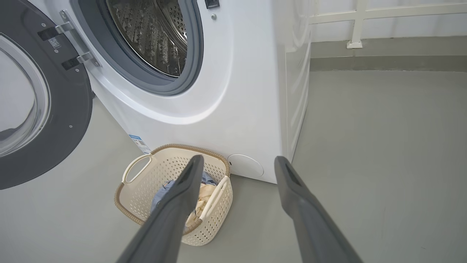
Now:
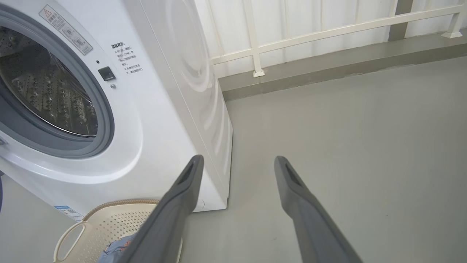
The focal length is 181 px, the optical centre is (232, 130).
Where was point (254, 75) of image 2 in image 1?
[348, 45]
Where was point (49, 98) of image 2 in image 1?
[140, 32]
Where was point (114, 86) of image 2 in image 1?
[214, 17]
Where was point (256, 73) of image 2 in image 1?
[351, 43]
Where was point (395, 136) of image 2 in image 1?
out of view
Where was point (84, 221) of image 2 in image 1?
[151, 154]
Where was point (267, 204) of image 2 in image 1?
[334, 197]
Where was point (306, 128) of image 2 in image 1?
[404, 123]
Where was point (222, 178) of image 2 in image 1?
[290, 153]
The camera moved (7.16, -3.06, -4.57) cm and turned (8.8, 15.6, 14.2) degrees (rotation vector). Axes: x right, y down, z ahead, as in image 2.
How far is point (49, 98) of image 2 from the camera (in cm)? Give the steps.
In image 1: (140, 32)
Lens distortion: too large to triangulate
Depth ~ 49.7 cm
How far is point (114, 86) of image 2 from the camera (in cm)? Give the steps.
In image 1: (214, 17)
Lens distortion: small
Corrected for the turn = (214, 17) rotated by (-8.8, -15.6, -14.2) degrees = (141, 59)
Parallax in x = 141 - 114 = 27 px
Pixels from centre = 141 - 232 = -91 px
Depth = (focal length * move right - pixels from centre * move ahead) / parallax = (181 * 7.16 - (-91) * (-4.57)) / 27 = (1295.96 - 415.87) / 27 = 880.09 / 27 = 32.6 cm
